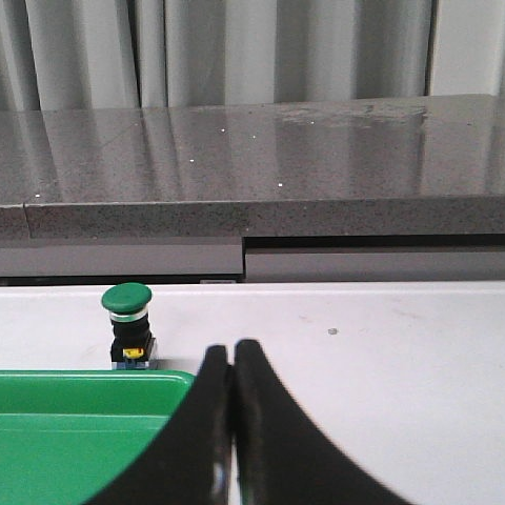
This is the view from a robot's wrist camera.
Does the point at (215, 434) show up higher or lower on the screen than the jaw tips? lower
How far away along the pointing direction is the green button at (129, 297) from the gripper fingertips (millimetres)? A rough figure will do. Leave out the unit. 257
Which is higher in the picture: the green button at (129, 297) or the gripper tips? the green button at (129, 297)
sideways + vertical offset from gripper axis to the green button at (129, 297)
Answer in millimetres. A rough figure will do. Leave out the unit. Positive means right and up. (-80, -109)
